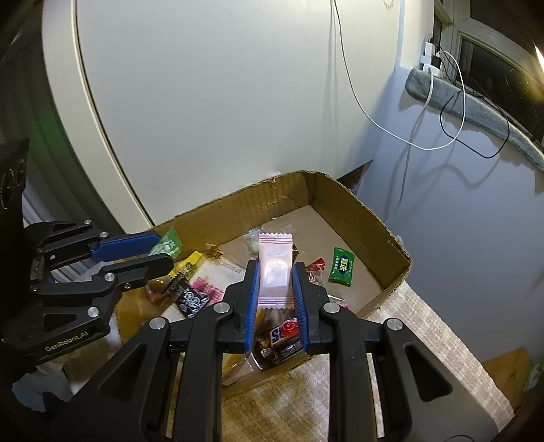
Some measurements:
Out of point x=412, y=291 and point x=137, y=65, which is closer in?
Point x=137, y=65.

Estimate the real-world distance between point x=137, y=65 and point x=156, y=138.
0.095 metres.

For this image, determine the depth of point x=148, y=98.
0.174 metres.

Report the point-to-point distance between point x=148, y=98 and point x=103, y=197.
0.131 metres.

Measure the straight-line distance from point x=412, y=291 to point x=265, y=355.
0.185 metres.

Estimate the camera's range to point x=103, y=197.
0.196 metres.

Checking: how far is point x=156, y=138 from my camera right now?
0.211 metres.

Let me know the depth of point x=265, y=355.
0.148 metres.

